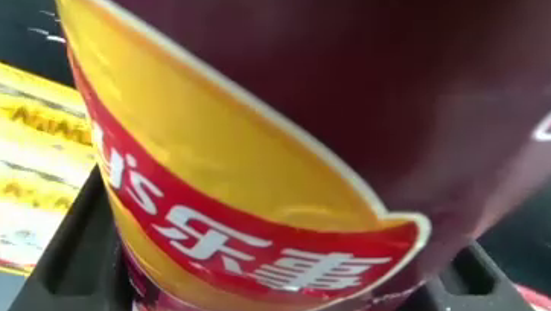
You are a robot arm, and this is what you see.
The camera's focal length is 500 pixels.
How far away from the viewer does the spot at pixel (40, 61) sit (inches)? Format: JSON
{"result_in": 19.2}

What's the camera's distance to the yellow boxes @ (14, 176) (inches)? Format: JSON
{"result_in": 12.6}

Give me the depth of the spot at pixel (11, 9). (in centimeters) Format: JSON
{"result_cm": 45.6}

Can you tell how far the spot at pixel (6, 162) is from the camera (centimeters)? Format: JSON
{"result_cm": 31.3}

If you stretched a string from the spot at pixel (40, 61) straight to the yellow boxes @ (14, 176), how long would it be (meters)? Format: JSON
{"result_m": 0.212}

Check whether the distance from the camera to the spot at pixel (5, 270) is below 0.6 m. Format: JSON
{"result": true}

